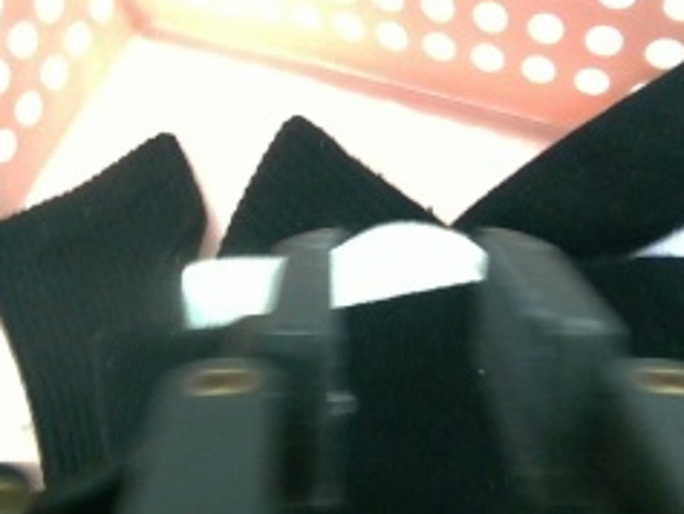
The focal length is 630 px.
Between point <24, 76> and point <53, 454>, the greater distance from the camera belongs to point <24, 76>.
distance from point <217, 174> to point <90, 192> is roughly 4.1 cm
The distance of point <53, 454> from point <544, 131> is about 16.7 cm.
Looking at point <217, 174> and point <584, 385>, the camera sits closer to point <584, 385>.
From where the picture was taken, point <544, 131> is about 18.7 cm away.
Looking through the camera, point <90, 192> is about 20.2 cm away.
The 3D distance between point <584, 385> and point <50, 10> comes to 19.8 cm.
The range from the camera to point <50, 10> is 20.0 cm.
